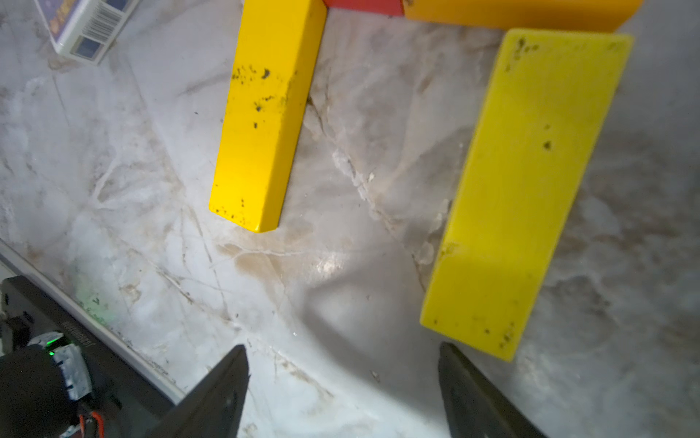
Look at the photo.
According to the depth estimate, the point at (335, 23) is 10 cm from the camera.
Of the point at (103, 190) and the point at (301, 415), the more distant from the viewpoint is the point at (103, 190).
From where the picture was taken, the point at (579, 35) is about 6 cm away.
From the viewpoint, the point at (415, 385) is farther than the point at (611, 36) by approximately 4 cm.
